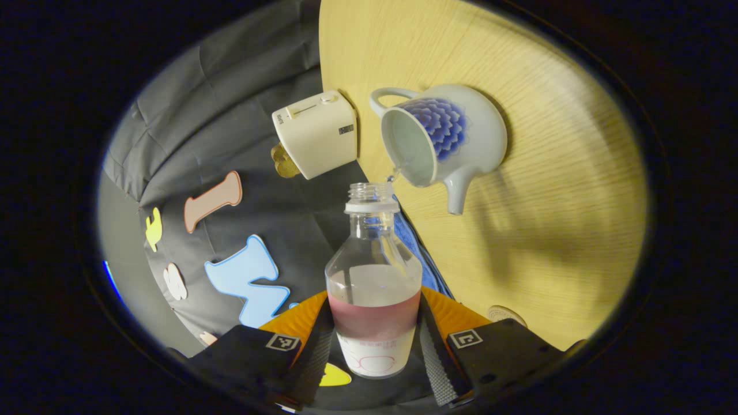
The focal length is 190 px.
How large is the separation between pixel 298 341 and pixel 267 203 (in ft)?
1.64

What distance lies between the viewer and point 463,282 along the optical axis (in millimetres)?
298

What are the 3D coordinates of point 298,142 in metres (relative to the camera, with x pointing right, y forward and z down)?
(-0.131, 0.299, -0.142)

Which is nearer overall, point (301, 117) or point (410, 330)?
point (410, 330)

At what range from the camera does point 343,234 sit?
0.50 metres

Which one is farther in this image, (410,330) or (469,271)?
(469,271)

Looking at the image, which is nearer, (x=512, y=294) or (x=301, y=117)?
(x=512, y=294)

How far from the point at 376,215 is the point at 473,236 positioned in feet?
0.60

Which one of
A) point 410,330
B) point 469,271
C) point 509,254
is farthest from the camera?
point 469,271

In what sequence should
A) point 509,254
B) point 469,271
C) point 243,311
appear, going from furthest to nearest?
point 243,311 > point 469,271 > point 509,254

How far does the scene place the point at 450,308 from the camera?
9.8 cm

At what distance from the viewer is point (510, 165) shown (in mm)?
119

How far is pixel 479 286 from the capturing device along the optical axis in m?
0.25

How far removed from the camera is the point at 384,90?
0.13m

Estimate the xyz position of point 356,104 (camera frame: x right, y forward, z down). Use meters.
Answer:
(-0.026, 0.301, -0.233)

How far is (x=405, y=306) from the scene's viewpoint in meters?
0.10

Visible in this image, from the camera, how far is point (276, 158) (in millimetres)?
381

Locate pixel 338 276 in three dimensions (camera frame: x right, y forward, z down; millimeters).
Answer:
(-19, 101, 45)

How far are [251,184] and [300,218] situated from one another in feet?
0.70

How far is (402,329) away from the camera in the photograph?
0.10 meters

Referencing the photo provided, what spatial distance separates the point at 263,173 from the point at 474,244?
0.57 meters

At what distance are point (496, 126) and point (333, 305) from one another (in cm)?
17.4

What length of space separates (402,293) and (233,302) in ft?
2.13
